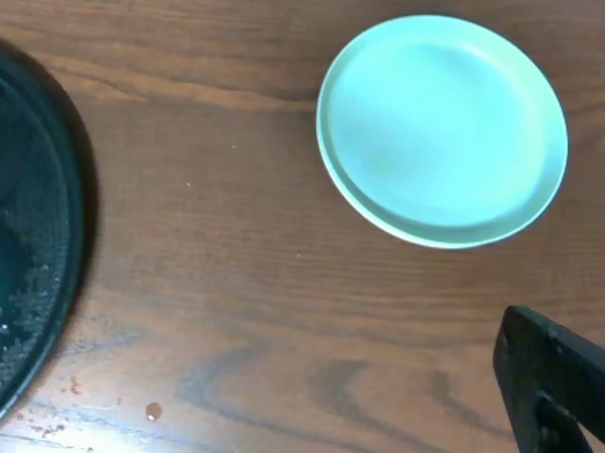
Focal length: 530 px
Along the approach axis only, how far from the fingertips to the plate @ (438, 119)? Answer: 321mm.
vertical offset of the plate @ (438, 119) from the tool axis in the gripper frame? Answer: Down by 73mm.
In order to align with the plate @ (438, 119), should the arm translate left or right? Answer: Right.
